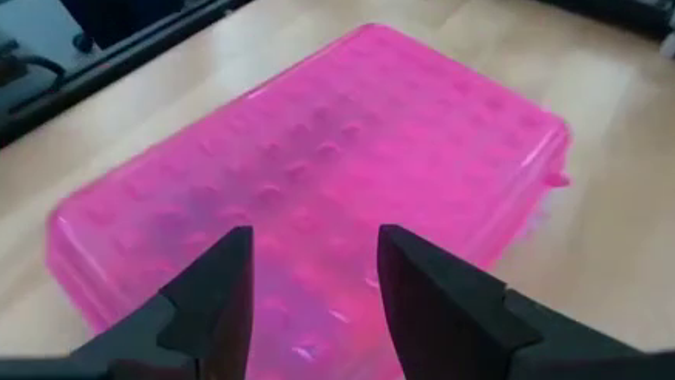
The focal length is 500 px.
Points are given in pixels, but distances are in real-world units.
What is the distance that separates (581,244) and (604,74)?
18.0 centimetres

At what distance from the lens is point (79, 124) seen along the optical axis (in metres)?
0.29

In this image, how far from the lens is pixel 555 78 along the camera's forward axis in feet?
1.27

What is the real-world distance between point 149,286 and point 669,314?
0.24 metres

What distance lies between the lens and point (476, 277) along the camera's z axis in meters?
0.08

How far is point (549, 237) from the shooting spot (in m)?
0.28

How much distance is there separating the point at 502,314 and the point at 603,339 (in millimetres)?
12

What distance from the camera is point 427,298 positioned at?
0.290 ft

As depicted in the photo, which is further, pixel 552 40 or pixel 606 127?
pixel 552 40

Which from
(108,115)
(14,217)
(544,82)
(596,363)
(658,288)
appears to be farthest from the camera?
(544,82)

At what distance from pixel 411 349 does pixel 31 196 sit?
23.6cm

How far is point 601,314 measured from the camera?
254mm

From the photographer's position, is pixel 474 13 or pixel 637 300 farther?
pixel 474 13

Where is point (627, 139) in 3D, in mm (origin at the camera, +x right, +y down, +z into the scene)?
(189, -34, 348)

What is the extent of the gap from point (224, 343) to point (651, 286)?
26.5cm

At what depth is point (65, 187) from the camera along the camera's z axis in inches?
10.14

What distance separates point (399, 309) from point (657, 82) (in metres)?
0.39

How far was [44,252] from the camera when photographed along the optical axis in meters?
0.23

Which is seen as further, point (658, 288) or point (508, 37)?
point (508, 37)

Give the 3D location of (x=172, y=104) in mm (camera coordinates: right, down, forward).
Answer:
(-108, -56, 313)

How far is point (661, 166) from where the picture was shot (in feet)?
1.10

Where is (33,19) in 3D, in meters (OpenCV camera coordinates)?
(-0.818, -0.458, 1.230)

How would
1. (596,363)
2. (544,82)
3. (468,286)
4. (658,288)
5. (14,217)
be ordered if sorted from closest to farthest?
(596,363) → (468,286) → (14,217) → (658,288) → (544,82)
